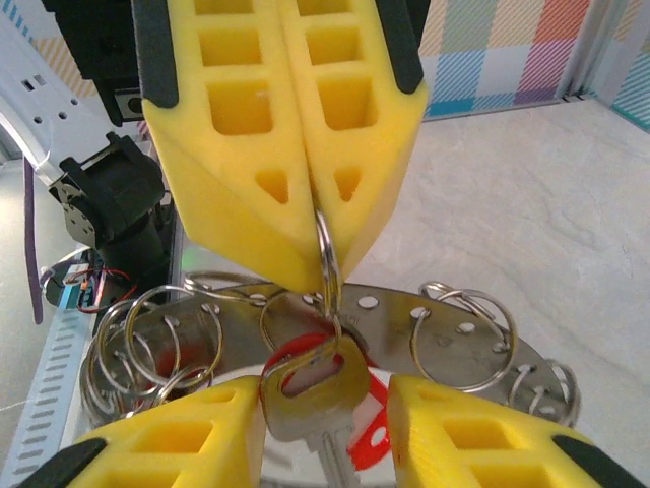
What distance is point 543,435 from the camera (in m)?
0.063

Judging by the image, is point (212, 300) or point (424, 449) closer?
point (424, 449)

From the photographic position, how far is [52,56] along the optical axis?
1.823 feet

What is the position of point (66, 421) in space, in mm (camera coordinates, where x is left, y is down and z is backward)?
(214, 149, -334)

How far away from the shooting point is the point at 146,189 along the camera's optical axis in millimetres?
368

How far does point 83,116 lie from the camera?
339mm

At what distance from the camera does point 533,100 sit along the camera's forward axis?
78.8 cm

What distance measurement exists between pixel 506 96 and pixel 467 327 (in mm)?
789

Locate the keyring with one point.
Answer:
(414, 342)

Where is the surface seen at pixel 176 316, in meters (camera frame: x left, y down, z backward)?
(0.041, 0.020, -0.112)

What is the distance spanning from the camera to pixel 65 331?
0.398 metres

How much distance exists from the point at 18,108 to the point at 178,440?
13.50 inches

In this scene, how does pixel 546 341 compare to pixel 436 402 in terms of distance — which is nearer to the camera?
pixel 436 402

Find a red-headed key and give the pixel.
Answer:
(371, 439)

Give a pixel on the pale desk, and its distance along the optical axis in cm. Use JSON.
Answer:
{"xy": [528, 194], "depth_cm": 51.8}

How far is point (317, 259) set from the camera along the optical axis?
6.5 cm

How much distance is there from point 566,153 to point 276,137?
2.121ft

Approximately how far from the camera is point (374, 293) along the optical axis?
0.112 meters

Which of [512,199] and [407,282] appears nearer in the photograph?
[407,282]

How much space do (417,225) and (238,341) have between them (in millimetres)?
405
